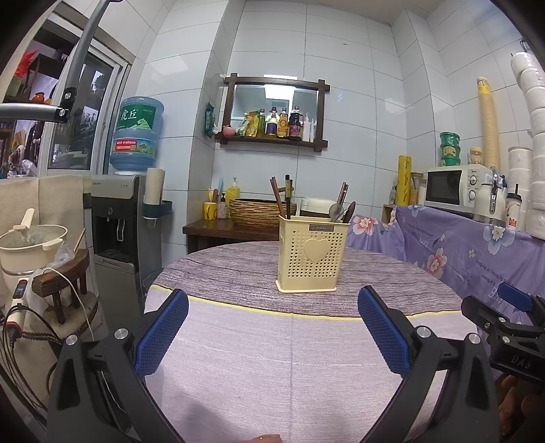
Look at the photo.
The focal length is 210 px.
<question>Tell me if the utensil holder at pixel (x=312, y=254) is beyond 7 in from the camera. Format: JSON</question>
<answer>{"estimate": true}</answer>
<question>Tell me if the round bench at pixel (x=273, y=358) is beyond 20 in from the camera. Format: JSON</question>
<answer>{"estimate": false}</answer>
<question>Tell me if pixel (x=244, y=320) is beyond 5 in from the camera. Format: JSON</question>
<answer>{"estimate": true}</answer>
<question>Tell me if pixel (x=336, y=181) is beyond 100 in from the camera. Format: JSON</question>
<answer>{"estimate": false}</answer>
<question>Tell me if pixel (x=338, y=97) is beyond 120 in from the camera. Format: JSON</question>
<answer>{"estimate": false}</answer>
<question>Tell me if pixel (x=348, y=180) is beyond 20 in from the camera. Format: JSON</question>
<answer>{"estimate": true}</answer>
